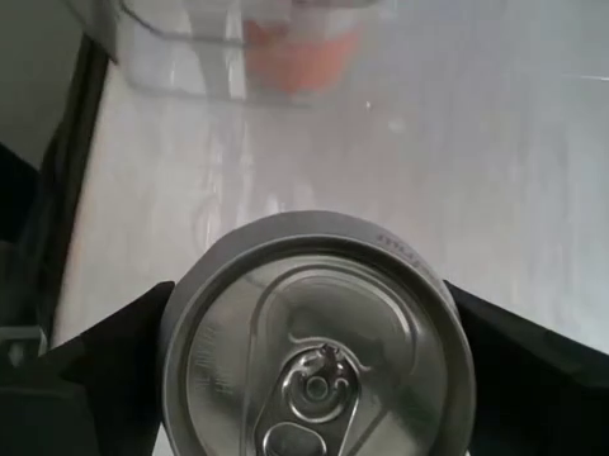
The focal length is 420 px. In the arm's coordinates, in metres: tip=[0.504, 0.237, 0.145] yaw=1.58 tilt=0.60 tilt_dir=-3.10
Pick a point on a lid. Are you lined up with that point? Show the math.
Lid: pixel (319, 342)
Where the gripper would land if lowered straight down: (302, 302)
Offset right in the picture ≈ 0.001 m
Offset up in the picture ≈ -0.010 m
Picture right, in the arm's axes = (cos(yaw), sin(yaw)) = (cos(1.58), sin(1.58)) = (-0.009, 1.000)
Picture up, in the arm's axes = (-sin(yaw), cos(yaw)) = (-1.000, -0.009)
Move = offset right * picture right + offset up * picture up = 0.001 * (-0.009, 1.000) + (-0.010) * (-1.000, -0.009) = (0.010, 0.001) m
Target = tip + move = (0.504, 0.237) + (0.010, 0.001) = (0.514, 0.238) m
Length of the move = sqrt(0.010^2 + 0.001^2) = 0.010 m
Lined up (within 0.02 m)? 0.010 < 0.02, so yes
